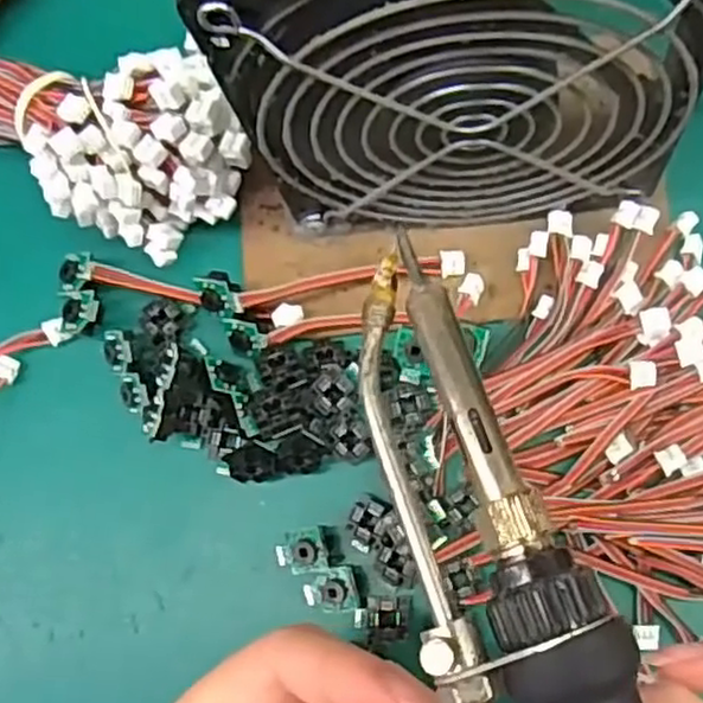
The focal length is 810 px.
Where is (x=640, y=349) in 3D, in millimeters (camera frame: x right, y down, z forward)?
(92, 0, 249)

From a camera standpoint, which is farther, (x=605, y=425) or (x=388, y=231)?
(x=388, y=231)

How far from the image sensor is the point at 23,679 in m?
0.272

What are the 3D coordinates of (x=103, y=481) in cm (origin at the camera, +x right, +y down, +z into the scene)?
(-8.4, 4.6, 28.4)

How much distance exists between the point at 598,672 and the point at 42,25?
31.2cm

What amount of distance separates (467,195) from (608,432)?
0.282 feet

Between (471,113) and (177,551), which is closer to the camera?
(471,113)

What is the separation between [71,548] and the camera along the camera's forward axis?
0.923 feet

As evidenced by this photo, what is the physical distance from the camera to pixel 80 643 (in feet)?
0.893

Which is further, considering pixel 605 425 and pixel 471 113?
pixel 605 425

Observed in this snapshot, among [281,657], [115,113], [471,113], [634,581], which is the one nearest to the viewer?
[281,657]

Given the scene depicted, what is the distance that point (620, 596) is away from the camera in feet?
0.802

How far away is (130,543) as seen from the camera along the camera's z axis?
277mm

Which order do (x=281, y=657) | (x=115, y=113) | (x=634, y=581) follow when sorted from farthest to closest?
(x=115, y=113) > (x=634, y=581) > (x=281, y=657)

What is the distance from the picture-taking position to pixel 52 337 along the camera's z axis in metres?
0.292

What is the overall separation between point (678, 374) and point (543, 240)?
0.060 meters

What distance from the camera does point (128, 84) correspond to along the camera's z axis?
0.273 metres

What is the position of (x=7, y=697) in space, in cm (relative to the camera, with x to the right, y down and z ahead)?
(-11.4, 11.7, 27.2)

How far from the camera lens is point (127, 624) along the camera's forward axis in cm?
26.9

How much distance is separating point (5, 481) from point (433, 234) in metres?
0.171

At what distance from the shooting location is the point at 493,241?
0.920 ft

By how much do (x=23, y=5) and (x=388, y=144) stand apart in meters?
0.178

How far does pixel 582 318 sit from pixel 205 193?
0.128 meters
